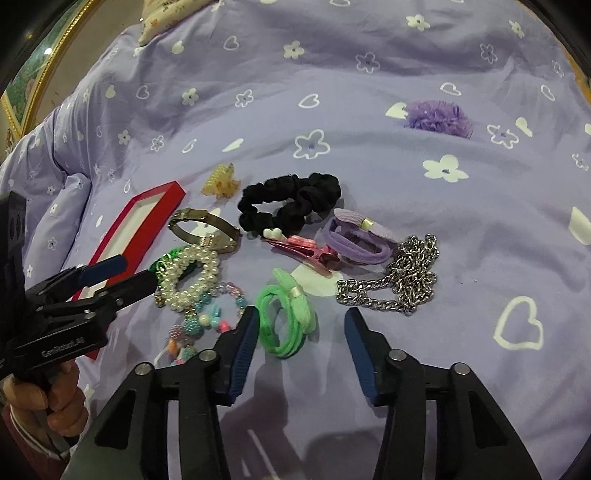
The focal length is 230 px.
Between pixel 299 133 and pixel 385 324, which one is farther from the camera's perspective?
pixel 299 133

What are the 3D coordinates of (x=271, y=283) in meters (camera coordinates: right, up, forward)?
(-0.020, -0.021, 0.161)

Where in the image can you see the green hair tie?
(286,321)

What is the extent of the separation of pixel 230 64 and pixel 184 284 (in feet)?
1.469

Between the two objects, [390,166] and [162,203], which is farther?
[162,203]

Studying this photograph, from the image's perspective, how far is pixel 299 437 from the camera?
0.089 meters

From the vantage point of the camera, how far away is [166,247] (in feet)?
0.795

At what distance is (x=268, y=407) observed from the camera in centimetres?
10.5

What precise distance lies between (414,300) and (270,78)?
444 millimetres

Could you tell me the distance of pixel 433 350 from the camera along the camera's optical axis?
97 mm

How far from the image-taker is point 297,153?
0.240 meters

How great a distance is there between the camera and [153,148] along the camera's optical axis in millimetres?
422

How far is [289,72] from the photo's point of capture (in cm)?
32.7

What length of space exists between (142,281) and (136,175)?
1.491ft

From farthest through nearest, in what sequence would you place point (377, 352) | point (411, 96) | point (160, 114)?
point (160, 114)
point (411, 96)
point (377, 352)

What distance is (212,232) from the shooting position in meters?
0.219

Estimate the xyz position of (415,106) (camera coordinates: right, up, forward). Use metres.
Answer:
(0.129, 0.165, 0.193)

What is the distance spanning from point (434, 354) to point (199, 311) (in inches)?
6.60
